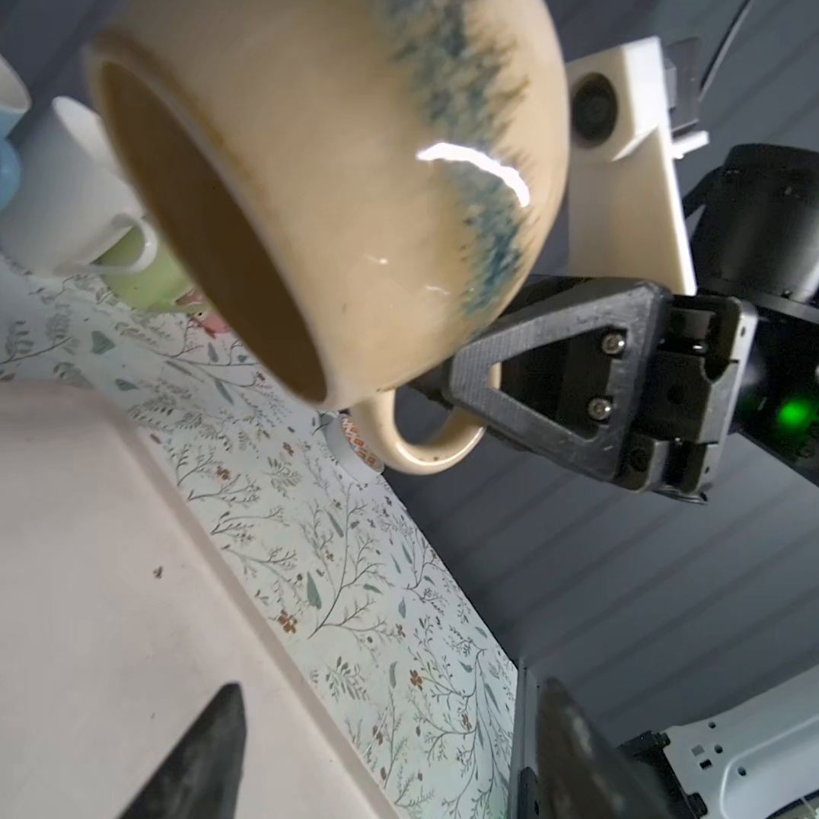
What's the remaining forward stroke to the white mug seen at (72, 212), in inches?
about 12.4 in
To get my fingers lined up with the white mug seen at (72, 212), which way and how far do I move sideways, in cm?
left 22.0 cm
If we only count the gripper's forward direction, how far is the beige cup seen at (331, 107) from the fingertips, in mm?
about 30 mm
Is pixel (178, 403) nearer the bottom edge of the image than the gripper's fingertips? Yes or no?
no
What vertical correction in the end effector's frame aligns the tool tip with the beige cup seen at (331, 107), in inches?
up 3.6 in
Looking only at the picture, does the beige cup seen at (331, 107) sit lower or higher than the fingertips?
higher
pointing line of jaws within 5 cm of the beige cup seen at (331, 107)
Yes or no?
no
